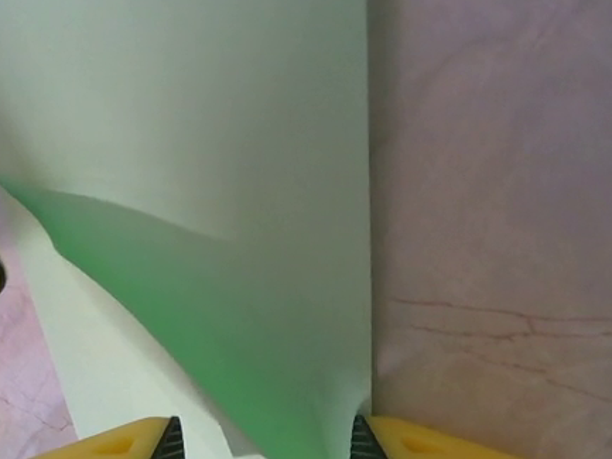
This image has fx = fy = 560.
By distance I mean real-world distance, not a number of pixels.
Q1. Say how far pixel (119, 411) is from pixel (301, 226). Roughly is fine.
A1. approx. 4in

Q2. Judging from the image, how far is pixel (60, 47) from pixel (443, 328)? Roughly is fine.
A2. approx. 3in

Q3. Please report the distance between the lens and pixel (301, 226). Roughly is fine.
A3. approx. 3in

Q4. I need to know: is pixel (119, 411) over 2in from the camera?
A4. yes

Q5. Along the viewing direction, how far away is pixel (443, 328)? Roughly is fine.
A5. approx. 3in

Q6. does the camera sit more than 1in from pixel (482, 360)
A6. yes

